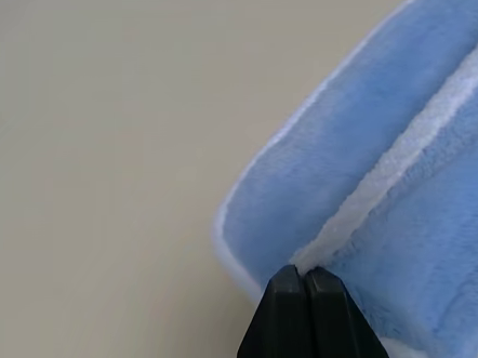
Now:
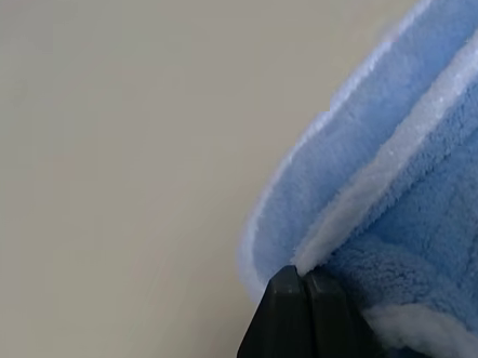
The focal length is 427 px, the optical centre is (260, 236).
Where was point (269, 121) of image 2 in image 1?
[235, 128]
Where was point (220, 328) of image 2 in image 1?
[200, 273]
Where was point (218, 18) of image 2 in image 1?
[194, 51]
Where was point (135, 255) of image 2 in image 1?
[129, 226]
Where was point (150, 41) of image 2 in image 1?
[137, 64]
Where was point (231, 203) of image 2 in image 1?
[207, 186]
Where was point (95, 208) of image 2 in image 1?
[92, 191]
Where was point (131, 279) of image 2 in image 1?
[126, 244]
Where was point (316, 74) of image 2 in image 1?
[268, 96]
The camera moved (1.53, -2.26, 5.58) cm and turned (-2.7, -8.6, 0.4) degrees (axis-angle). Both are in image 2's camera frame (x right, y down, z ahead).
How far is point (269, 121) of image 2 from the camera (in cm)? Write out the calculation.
Match in image 1: (235, 128)
Lens distortion: small
Corrected for the turn = (235, 128) rotated by (2.7, 8.6, -0.4) degrees = (298, 106)
Parallax in x = 298 − 269 = 29 px
Pixels from centre = 298 − 260 = 38 px
Depth = (focal length × move right − pixels from centre × move ahead) ÷ parallax = (427 × 1.53 − 38 × 5.58) ÷ 29 = (653.31 − 212.04) ÷ 29 = 441.27 ÷ 29 = 15.2 cm
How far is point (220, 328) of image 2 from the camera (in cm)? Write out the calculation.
Match in image 1: (200, 273)
Lens distortion: small
Corrected for the turn = (200, 273) rotated by (2.7, 8.6, -0.4) degrees = (265, 253)
Parallax in y = 253 − 328 = -75 px
Pixels from centre = 253 − 236 = 17 px
Depth = (focal length × move down − pixels from centre × move ahead) ÷ parallax = (427 × (-2.26) − 17 × 5.58) ÷ (-75) = (-965.02 − 94.86) ÷ (-75) = -1059.88 ÷ (-75) = 14.1 cm
